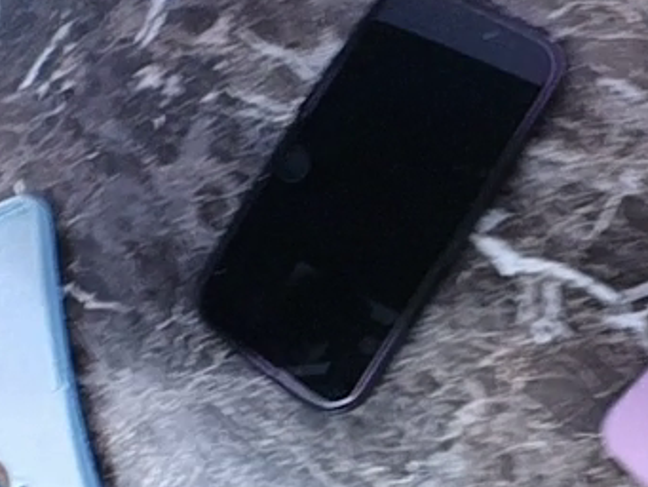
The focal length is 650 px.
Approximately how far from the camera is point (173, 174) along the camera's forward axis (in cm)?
25.8

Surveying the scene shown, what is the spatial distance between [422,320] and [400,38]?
0.10m

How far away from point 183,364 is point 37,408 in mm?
79

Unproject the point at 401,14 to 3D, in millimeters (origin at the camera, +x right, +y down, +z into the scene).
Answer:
(27, -83, 226)

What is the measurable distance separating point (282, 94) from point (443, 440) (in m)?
0.14

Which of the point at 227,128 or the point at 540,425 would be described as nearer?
the point at 540,425

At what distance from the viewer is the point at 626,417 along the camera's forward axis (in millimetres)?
184

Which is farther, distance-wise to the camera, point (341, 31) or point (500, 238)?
point (341, 31)

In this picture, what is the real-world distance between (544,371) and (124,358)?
161 mm

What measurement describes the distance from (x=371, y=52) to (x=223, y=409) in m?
0.14

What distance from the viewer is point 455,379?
211 millimetres

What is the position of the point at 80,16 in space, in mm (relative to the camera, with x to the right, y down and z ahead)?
(-121, -110, 293)

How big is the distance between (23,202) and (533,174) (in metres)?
0.22

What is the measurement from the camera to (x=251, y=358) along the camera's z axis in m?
0.22

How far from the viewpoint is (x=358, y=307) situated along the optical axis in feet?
0.70

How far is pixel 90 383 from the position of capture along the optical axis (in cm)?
25.6

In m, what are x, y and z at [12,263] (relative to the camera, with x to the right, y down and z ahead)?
(-0.145, 0.009, 0.280)

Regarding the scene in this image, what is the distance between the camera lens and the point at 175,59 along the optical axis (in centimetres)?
26.8

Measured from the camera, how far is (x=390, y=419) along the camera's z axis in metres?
0.22

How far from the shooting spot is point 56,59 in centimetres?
29.3
